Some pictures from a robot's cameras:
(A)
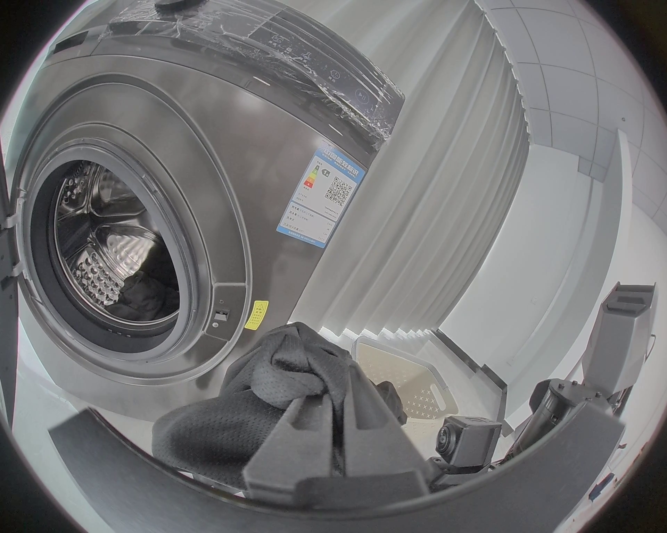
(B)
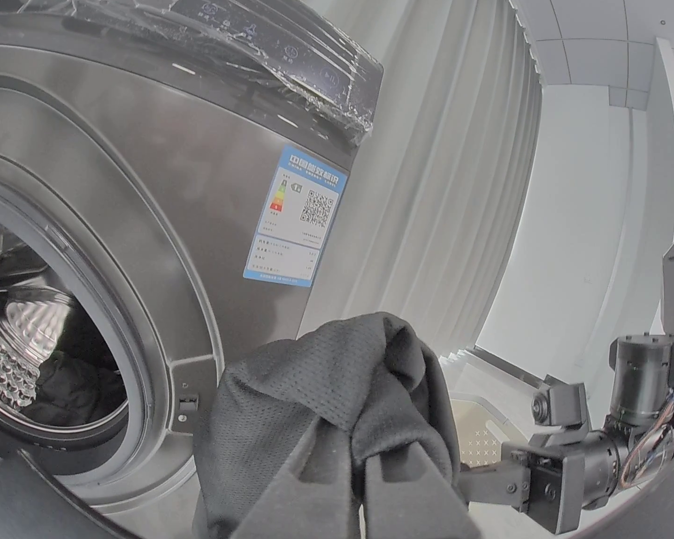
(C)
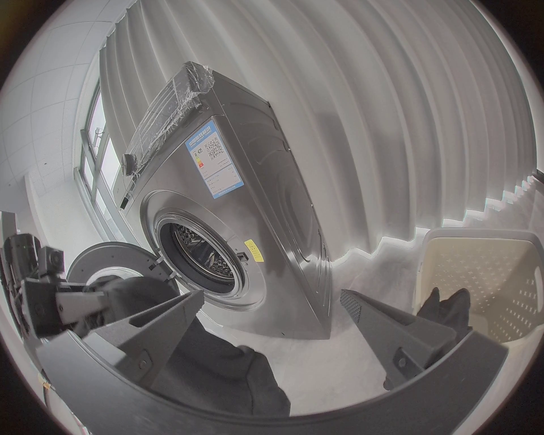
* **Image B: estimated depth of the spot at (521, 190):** 170.0cm
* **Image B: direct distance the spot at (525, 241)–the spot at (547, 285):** 44.2cm
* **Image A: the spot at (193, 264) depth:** 17.4cm
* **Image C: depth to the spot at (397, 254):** 58.4cm
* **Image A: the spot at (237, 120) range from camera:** 12.3cm
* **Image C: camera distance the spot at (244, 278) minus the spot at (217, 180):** 12.9cm
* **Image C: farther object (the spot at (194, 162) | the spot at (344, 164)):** the spot at (344, 164)
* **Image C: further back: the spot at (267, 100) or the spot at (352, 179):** the spot at (352, 179)
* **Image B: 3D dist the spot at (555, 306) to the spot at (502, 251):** 68.7cm
